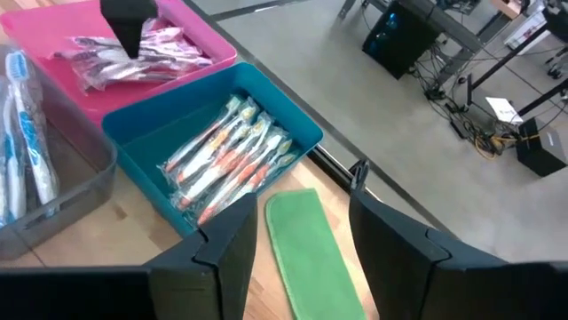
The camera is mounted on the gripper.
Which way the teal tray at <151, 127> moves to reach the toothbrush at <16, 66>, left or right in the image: left.
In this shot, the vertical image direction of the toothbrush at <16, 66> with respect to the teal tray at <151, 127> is up.
